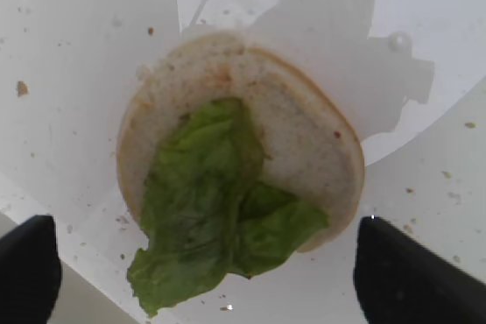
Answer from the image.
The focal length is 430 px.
The cream tray near (58, 39) sits 9.5 centimetres from the gripper's fingertips.
In the pointing direction, the distance still to close between the jaws and the crinkled green lettuce near (204, 198) is 2.6 centimetres.
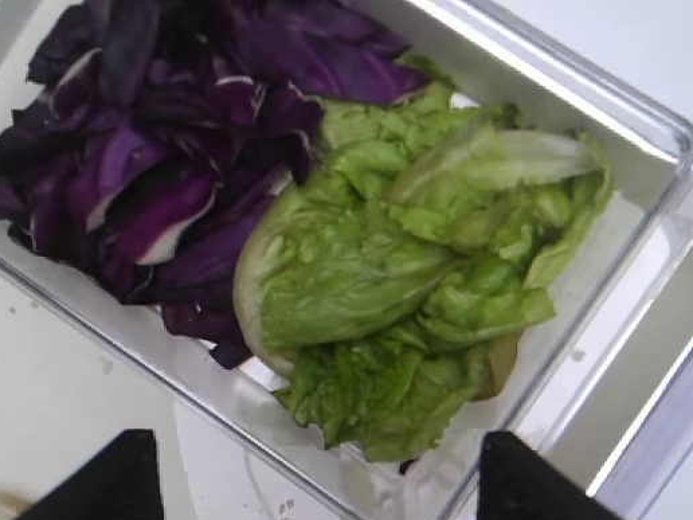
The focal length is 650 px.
The lettuce near (404, 276) sits 9.4 centimetres from the gripper's fingertips.
In the pointing direction, the distance still to close between the jaws and the purple cabbage near (156, 148) is 11.3 centimetres.
